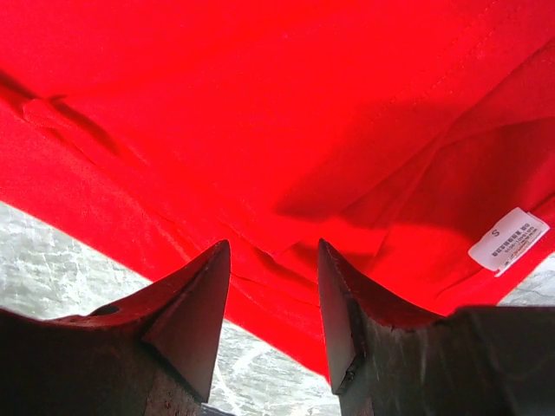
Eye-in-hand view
From the camera's view, to reach the white tag, which way must the red cloth at [382, 129] travel horizontally?
right
If the red cloth at [382, 129] were slid to the white tag, which way would it move in the image, down or up?
down
